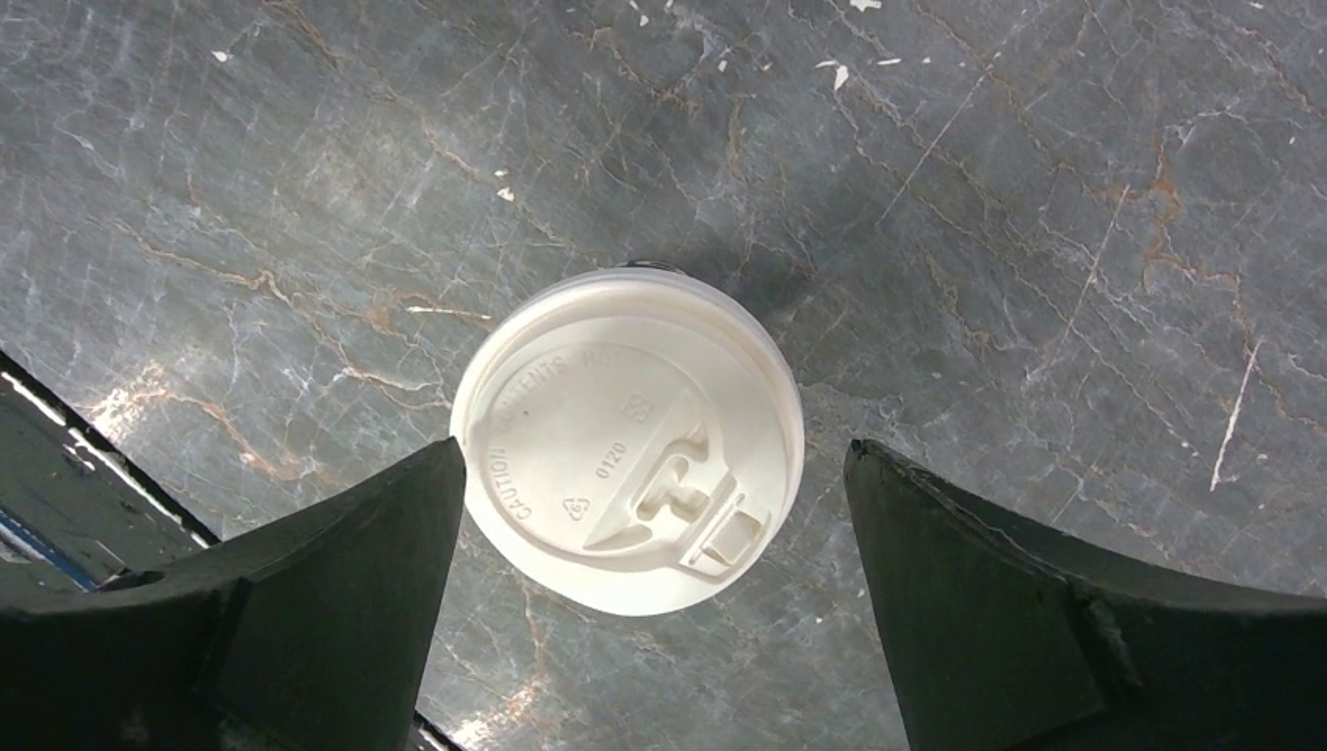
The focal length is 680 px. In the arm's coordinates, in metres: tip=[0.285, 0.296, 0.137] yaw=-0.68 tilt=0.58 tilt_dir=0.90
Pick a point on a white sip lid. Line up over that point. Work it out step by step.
White sip lid: pixel (628, 410)
Spot straight below the gripper: (653, 432)
Gap right in the image ≈ -0.007 m
Gap up in the image ≈ 0.005 m
Image right, in the arm's axes = (cos(yaw), sin(yaw)) = (cos(-0.68), sin(-0.68)) = (0.778, -0.629)
Image up, in the arm's axes = (-sin(yaw), cos(yaw)) = (0.629, 0.778)
Move = gap right × image right + gap up × image up = -0.007 × (0.778, -0.629) + 0.005 × (0.629, 0.778) = (-0.002, 0.008) m
Target = tip + move = (0.285, 0.296) + (-0.002, 0.008) = (0.283, 0.304) m
Distance to move = √((-0.002)² + 0.008²) = 0.008 m
Already lined up (within 0.02 m)? 0.008 < 0.02, so yes
